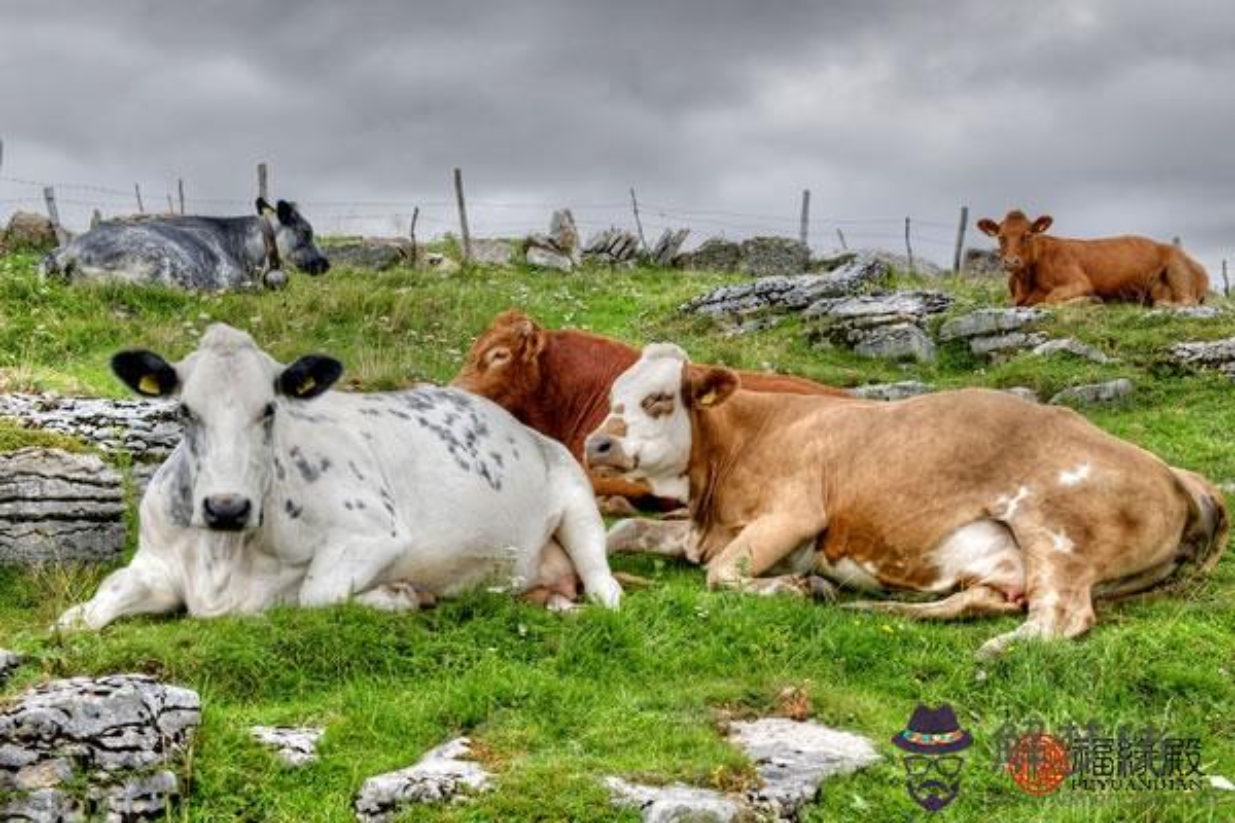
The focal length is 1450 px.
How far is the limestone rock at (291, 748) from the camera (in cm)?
635.9
